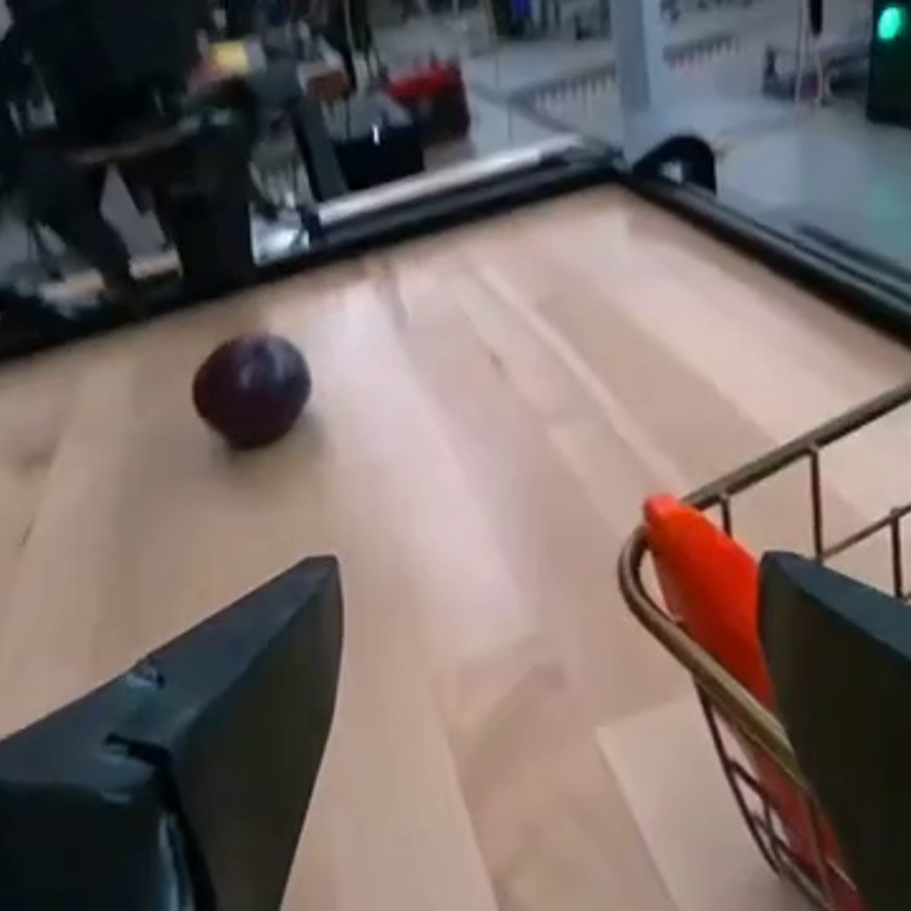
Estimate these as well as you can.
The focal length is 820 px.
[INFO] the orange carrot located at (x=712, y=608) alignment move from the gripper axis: right 3.9 centimeters; down 3.0 centimeters
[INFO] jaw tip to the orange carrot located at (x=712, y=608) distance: 6.8 centimeters
